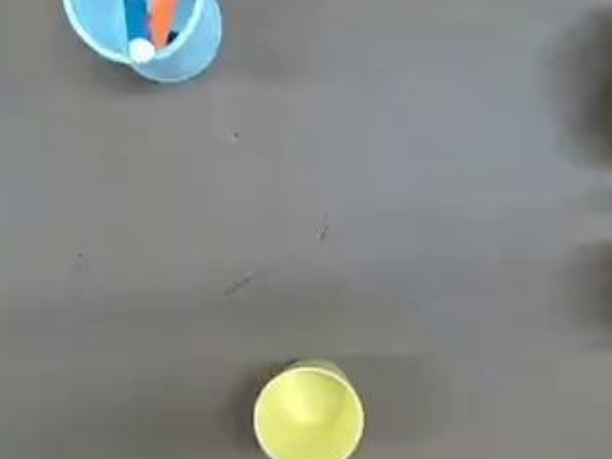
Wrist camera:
[request] camera to the yellow IKEA cup distance pls
[reply] 54.7 cm
[request] Quick one: depth of the point at (413, 258)?
[reply] 57.7 cm
